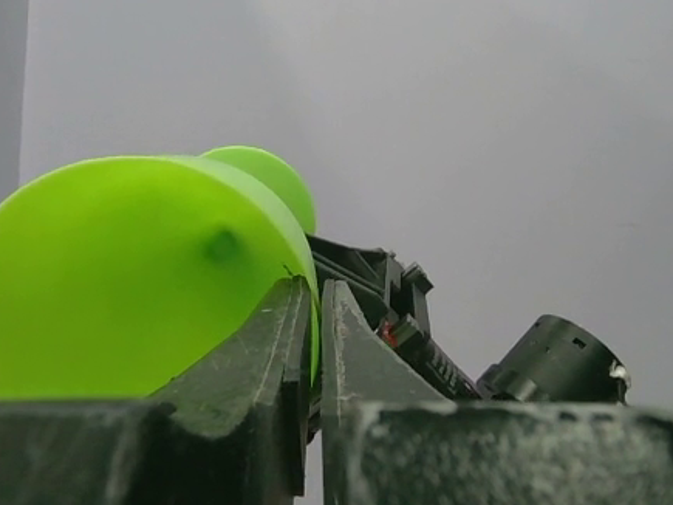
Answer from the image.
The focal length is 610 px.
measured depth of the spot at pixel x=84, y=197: 0.14 metres.
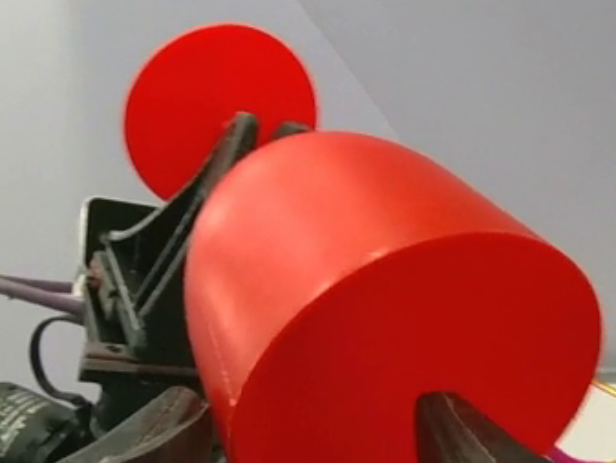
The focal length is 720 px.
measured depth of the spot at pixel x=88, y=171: 0.89 metres.
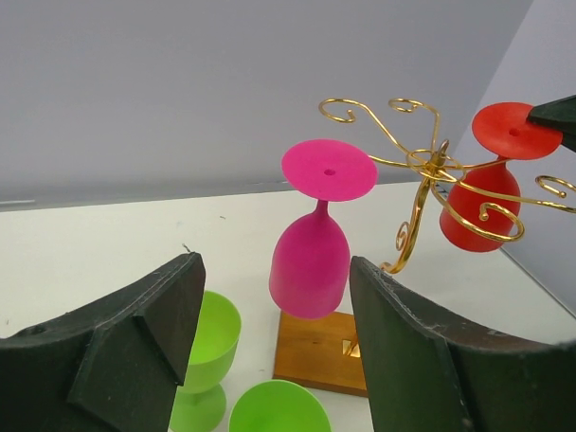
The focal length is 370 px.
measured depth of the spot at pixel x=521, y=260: 0.86 metres.
